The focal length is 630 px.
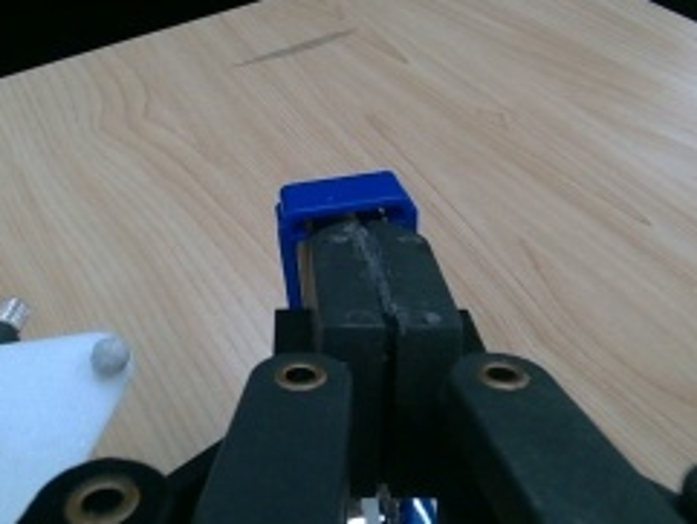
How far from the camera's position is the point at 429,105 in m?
0.360

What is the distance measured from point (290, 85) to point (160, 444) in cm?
23.1

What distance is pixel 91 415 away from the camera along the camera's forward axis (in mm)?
85

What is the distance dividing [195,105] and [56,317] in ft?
0.514

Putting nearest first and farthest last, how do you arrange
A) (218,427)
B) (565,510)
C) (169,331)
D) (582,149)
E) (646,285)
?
(565,510), (218,427), (169,331), (646,285), (582,149)

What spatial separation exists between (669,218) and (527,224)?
67 millimetres

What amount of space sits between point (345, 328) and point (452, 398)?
1.5 centimetres

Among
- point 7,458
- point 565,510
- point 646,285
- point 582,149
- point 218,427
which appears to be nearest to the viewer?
point 565,510

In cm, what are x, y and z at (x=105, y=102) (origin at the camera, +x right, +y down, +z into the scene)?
(-14.3, -9.4, 36.0)

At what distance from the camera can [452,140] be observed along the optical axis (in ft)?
1.111

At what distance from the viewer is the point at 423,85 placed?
37.4 cm

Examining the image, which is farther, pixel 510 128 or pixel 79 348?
pixel 510 128

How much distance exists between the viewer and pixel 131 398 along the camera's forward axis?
23.2 cm

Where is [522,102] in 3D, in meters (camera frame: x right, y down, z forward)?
(0.099, -0.091, 0.363)

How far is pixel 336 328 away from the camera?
0.258ft

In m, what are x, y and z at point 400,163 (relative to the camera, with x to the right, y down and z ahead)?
(0.027, -0.051, 0.326)

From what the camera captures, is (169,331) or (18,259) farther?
(18,259)

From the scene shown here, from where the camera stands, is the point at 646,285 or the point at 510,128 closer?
the point at 646,285

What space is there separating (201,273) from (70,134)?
0.135 m

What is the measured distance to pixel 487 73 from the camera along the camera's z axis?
38.3 centimetres

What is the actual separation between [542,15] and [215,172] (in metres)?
0.261

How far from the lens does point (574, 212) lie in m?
0.302

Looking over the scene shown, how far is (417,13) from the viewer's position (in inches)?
17.13
